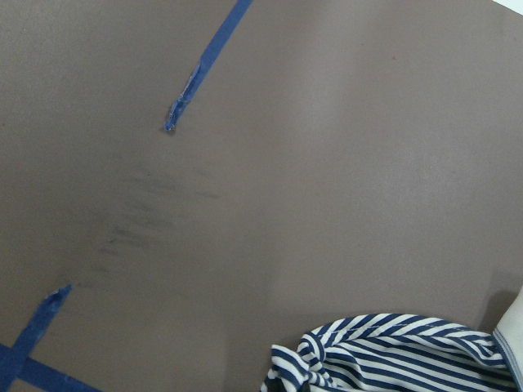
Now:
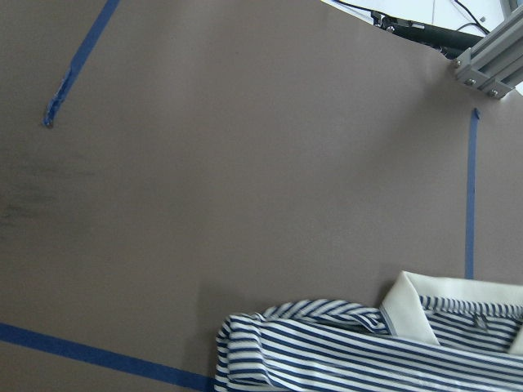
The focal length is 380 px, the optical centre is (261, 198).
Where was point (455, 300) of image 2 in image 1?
out of view
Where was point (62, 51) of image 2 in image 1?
[192, 43]
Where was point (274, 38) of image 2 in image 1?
[441, 42]
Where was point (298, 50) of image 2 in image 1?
[471, 57]
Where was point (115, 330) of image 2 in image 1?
out of view
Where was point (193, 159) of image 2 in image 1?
[338, 188]
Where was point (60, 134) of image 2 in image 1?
[182, 143]
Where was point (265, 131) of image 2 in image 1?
[429, 158]
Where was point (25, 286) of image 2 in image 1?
[124, 336]
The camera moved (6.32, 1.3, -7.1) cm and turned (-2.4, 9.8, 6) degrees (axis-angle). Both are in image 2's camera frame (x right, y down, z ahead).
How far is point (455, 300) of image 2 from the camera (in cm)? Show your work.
In image 1: out of view, so can't triangulate
Depth ≈ 34.8 cm
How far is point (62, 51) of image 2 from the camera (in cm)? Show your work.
In image 1: (192, 43)
Lens distortion: small
With the camera's turn undone = (192, 43) rotated by (2.4, -9.8, -6) degrees = (102, 28)
Parallax in x = 102 − 62 = 40 px
Pixels from centre = 102 − 261 = -159 px
Depth = (focal length × move right − pixels from centre × move ahead) / parallax = (380 × 6.32 − (-159) × (-7.1)) / 40 = (2401.6 − 1128.9) / 40 = 1272.7 / 40 = 31.8 cm
